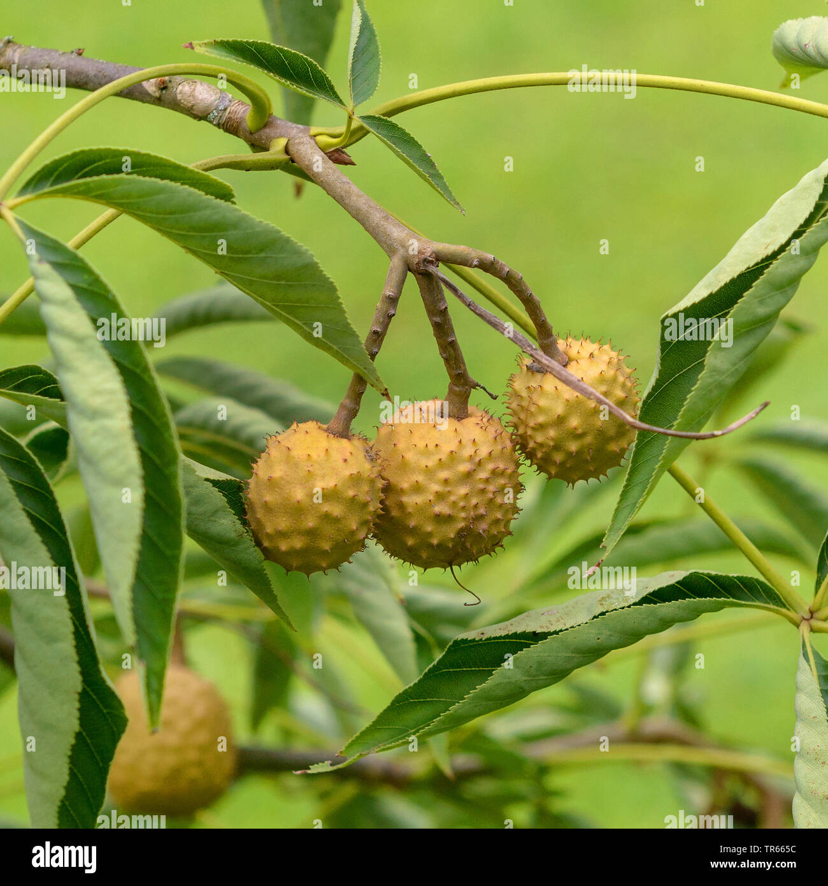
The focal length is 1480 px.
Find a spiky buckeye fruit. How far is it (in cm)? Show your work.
Location: (444, 486)
Edge pixels: (442, 567), (444, 404)
Span in the image = sqrt((444 - 442)^2 + (567 - 404)^2) = 163 px
Actual span ≈ 4.2 cm
Depth = focal length * actual span / span in the image = 1480 * 4.2 / 163 = 38.1 cm
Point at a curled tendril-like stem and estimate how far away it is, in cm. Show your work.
Location: (575, 379)
Edge pixels: (431, 270), (723, 435)
Span in the image = sqrt((723 - 431)^2 + (435 - 270)^2) = 335 px
Actual span ≈ 7.8 cm
Depth = focal length * actual span / span in the image = 1480 * 7.8 / 335 = 34.5 cm
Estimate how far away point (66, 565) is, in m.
0.353
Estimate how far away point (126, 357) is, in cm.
31.8
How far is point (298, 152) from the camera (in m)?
0.397
